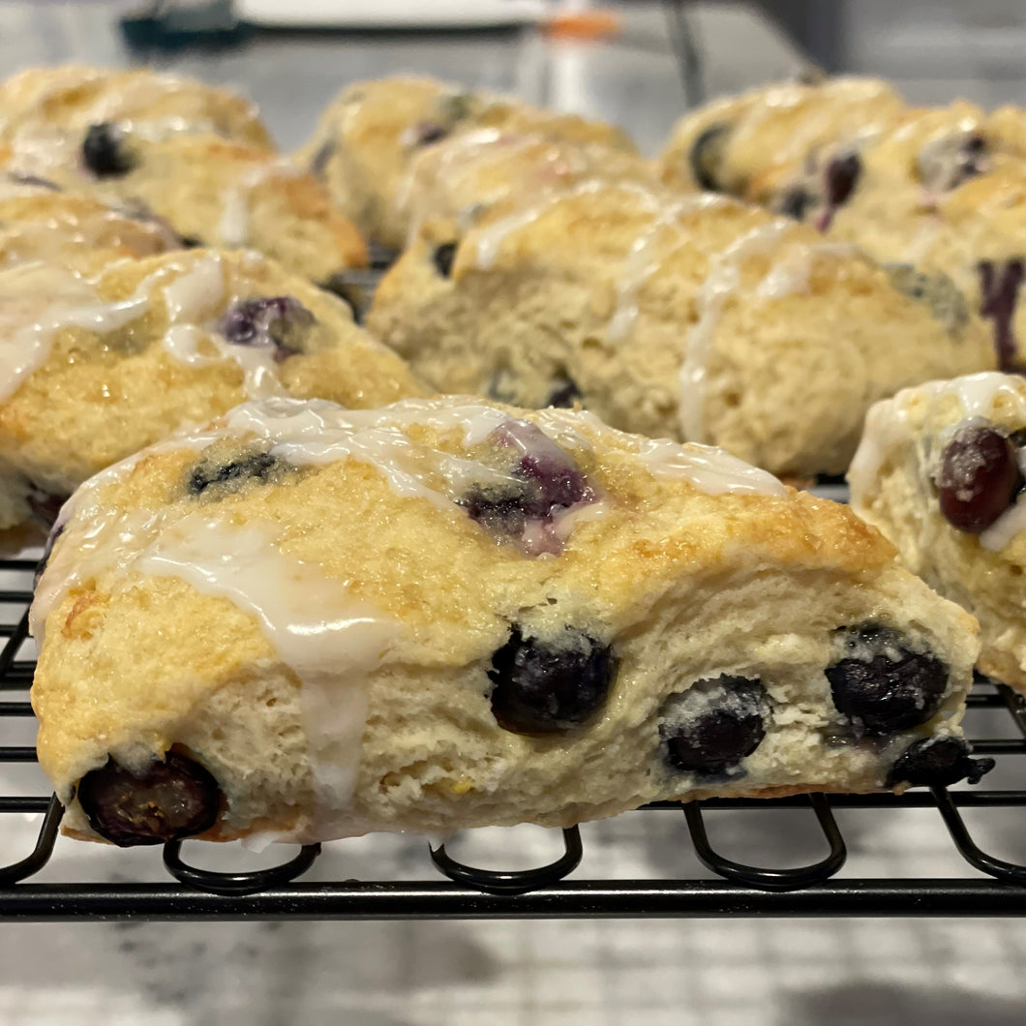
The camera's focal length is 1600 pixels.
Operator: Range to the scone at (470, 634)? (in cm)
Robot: roughly 15.7 cm
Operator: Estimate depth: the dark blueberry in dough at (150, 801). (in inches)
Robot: roughly 6.2 in
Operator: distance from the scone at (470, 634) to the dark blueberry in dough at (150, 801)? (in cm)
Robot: roughly 3.5 cm
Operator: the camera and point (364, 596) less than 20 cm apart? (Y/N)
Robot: Y
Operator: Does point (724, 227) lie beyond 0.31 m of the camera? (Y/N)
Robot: N
